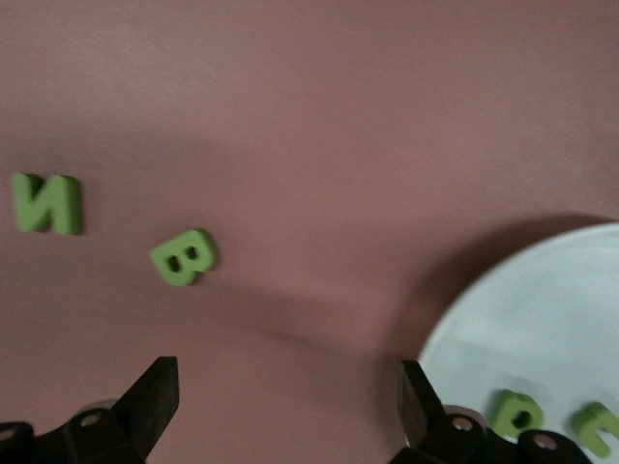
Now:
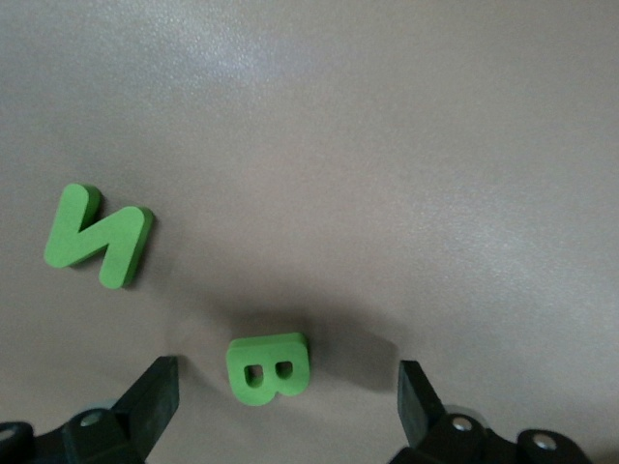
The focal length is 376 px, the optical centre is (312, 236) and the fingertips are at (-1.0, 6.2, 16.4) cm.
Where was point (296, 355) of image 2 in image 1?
[195, 240]
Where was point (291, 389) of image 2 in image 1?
[203, 265]
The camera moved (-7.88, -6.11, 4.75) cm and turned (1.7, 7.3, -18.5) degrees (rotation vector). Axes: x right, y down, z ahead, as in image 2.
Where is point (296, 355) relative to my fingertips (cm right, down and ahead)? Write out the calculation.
Match in image 1: (195, 240)
Lens distortion: small
Without the rotation = (195, 240) rotated by (-1.7, -7.3, 18.5) degrees = (144, 204)
Disparity in x = 144 - 296 = -152 px
Pixels from centre = 144 - 312 = -168 px
Depth = (focal length * move right - pixels from centre * move ahead) / disparity = (376 * (-7.88) - (-168) * 4.75) / (-152) = (-2962.88 - (-798)) / (-152) = -2164.88 / (-152) = 14.2 cm
Right of the camera = (x - centre x) * depth / focal length = (296 - 312) * 14.2 / 376 = -0.6 cm
Down from the camera = (y - centre y) * depth / focal length = (355 - 236) * 14.2 / 376 = 4.5 cm
Offset = (right, down, depth) - fingertips = (-0.6, 4.5, 14.2) - (-1.0, 6.2, 16.4) = (0.4, -1.7, -2.2) cm
If I closed now, would that point be between the fingertips? no
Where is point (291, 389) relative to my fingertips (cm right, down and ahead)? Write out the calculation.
Match in image 1: (203, 265)
Lens distortion: small
Without the rotation = (203, 265) rotated by (-1.7, -7.3, 18.5) degrees = (144, 232)
Disparity in y = 232 - 389 = -157 px
Pixels from centre = 232 - 236 = -4 px
Depth = (focal length * move down - pixels from centre * move ahead) / disparity = (376 * (-6.11) - (-4) * 4.75) / (-157) = (-2297.36 - (-19)) / (-157) = -2278.36 / (-157) = 14.5 cm
Right of the camera = (x - centre x) * depth / focal length = (291 - 312) * 14.5 / 376 = -0.8 cm
Down from the camera = (y - centre y) * depth / focal length = (389 - 236) * 14.5 / 376 = 5.9 cm
Offset = (right, down, depth) - fingertips = (-0.8, 5.9, 14.5) - (-1.0, 6.2, 16.4) = (0.2, -0.3, -1.9) cm
If I closed now, would that point be between the fingertips? yes
